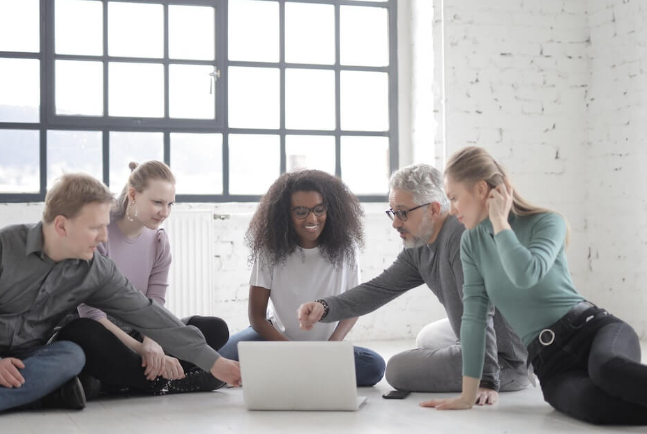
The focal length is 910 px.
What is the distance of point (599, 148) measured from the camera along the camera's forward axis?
5965 millimetres

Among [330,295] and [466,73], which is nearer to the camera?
[330,295]

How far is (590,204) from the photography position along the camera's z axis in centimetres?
604

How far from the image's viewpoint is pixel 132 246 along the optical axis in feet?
11.6

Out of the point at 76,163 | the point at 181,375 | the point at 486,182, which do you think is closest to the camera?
the point at 486,182

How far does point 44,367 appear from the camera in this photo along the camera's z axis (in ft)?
9.80

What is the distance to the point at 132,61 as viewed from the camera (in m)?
5.40

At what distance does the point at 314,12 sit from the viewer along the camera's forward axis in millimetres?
5857

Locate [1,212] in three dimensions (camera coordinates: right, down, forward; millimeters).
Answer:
(-1807, -23, 5062)

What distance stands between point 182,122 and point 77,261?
2.55 metres

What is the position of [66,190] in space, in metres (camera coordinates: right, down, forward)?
(-0.85, -0.09, 2.98)

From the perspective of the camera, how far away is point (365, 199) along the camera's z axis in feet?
19.4

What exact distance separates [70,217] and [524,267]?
1453mm

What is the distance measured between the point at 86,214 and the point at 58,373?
1.78 ft

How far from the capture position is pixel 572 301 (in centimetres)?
285

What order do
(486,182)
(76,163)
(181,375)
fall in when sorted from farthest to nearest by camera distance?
(76,163) → (181,375) → (486,182)

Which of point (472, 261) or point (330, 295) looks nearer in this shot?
point (472, 261)

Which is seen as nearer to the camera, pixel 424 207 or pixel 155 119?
pixel 424 207

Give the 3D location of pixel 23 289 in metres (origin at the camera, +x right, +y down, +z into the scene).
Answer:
(-1.00, 0.24, 3.00)

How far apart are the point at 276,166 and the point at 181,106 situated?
2.33 feet

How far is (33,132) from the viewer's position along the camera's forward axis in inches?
207

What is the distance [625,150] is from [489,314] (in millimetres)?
3181

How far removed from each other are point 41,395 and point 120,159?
2.60 m
